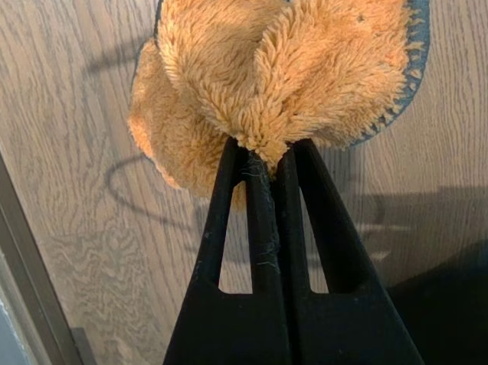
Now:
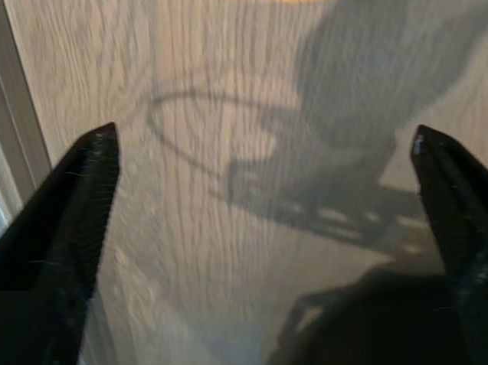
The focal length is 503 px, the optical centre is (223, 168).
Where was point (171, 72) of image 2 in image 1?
[125, 138]
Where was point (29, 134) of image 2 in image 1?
[18, 226]
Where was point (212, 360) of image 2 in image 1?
out of view
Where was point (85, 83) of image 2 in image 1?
[58, 167]
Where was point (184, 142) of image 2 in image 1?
[151, 202]
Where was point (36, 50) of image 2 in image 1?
[15, 148]
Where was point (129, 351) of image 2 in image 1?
out of view
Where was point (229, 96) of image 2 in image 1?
hidden
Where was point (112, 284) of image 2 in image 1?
out of view
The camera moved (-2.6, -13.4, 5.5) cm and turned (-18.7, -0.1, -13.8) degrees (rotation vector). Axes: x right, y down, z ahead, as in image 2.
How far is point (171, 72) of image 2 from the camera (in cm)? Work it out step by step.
Match in image 1: (125, 138)
Lens distortion: small
Corrected for the turn = (125, 138) rotated by (18.7, 0.1, 13.8) degrees = (149, -60)
Disparity in y = -60 − 72 = -132 px
Pixels from centre = -60 − 168 = -228 px
Depth = (focal length × move down − pixels from centre × move ahead) / disparity = (503 × (-13.4) − (-228) × 5.5) / (-132) = (-6740.2 − (-1254)) / (-132) = -5486.2 / (-132) = 41.6 cm
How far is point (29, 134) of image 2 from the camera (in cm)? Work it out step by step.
Match in image 1: (18, 226)
Lens distortion: small
Corrected for the turn = (18, 226) rotated by (18.7, 0.1, 13.8) degrees = (24, 9)
Disparity in y = 9 − 134 = -125 px
Pixels from centre = 9 − 168 = -159 px
Depth = (focal length × move down − pixels from centre × move ahead) / disparity = (503 × (-13.4) − (-159) × 5.5) / (-125) = (-6740.2 − (-874.5)) / (-125) = -5865.7 / (-125) = 46.9 cm
